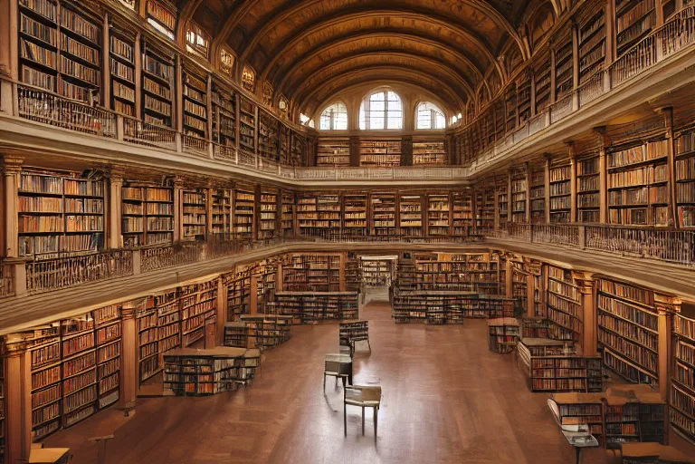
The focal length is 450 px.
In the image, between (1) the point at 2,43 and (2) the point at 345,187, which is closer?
(1) the point at 2,43

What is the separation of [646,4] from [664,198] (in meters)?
2.76

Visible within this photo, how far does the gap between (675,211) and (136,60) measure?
8.45 metres

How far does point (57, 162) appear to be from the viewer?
6117 millimetres

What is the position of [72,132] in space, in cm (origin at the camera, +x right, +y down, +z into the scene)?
(-350, -126, 574)

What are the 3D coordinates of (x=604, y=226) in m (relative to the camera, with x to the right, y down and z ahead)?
(3.54, -0.08, 6.20)

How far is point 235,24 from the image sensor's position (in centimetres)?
1122

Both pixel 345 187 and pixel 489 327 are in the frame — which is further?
pixel 345 187

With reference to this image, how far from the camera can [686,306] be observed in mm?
5680

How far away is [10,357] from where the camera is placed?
4816 millimetres

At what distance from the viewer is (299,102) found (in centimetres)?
1731

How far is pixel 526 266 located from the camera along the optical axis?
34.7ft

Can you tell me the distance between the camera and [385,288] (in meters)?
16.7

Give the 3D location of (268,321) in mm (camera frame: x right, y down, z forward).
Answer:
(-1708, 1923, 9719)

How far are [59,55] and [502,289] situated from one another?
37.7 feet

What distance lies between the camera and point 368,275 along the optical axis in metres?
17.6

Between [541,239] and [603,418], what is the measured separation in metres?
4.16

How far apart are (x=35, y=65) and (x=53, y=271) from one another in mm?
2861

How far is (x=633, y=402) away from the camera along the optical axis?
16.9 feet

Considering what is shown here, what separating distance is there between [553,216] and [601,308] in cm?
236

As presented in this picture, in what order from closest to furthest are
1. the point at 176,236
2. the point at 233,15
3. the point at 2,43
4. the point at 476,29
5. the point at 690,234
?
the point at 690,234
the point at 2,43
the point at 176,236
the point at 233,15
the point at 476,29

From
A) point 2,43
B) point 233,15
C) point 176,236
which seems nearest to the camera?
point 2,43

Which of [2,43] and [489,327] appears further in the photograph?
[489,327]
